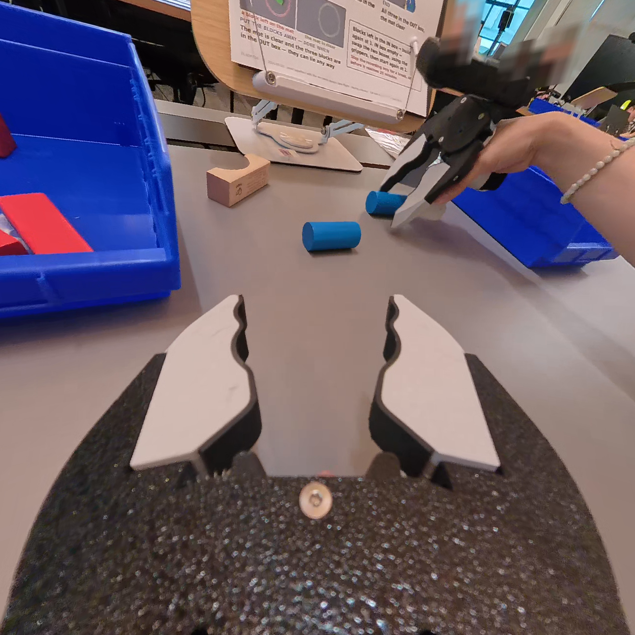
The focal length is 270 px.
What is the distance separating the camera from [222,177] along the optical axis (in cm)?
28.7

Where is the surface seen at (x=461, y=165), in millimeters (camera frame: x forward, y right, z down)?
(289, 156, -165)

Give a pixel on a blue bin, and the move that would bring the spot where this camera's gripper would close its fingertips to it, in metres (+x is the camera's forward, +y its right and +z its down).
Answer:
[103, 271], offset (0.006, -0.119, -0.015)

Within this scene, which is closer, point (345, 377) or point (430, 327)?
point (430, 327)

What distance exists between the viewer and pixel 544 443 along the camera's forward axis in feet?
0.204

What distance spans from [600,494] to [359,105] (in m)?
0.462

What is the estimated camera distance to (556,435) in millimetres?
219

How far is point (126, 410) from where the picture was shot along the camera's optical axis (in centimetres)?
6.9

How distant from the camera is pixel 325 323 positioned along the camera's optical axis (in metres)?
0.232

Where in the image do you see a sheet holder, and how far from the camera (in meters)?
(326, 51), 0.327 meters

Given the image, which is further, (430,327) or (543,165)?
(543,165)

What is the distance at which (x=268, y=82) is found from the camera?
0.304 m

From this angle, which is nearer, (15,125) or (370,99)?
(15,125)

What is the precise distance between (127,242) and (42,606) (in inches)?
9.88

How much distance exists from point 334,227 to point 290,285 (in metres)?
0.088

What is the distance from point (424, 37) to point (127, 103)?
0.397m

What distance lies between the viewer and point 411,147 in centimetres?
35.0

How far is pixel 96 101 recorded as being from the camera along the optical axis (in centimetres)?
29.1

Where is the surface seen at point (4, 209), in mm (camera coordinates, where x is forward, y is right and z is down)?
(196, -230, -79)

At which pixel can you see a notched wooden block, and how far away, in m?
(237, 180), 0.296 m
